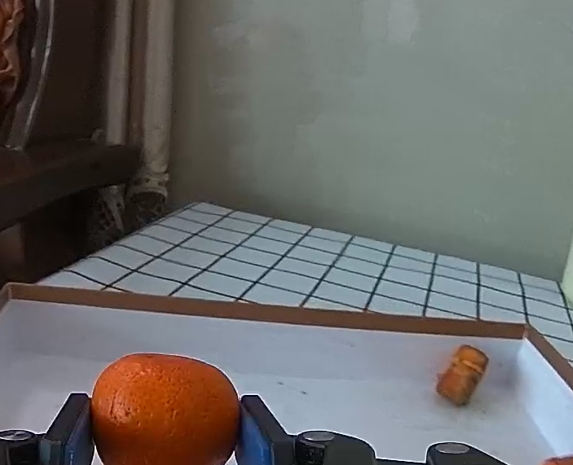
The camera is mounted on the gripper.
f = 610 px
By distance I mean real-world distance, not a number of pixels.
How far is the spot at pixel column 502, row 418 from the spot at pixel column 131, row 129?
Around 54.1 cm.
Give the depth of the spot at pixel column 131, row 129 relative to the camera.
Around 71.3 cm.
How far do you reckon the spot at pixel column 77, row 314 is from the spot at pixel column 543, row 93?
Around 53.0 cm.
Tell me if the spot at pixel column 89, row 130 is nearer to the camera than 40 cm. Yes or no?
No.
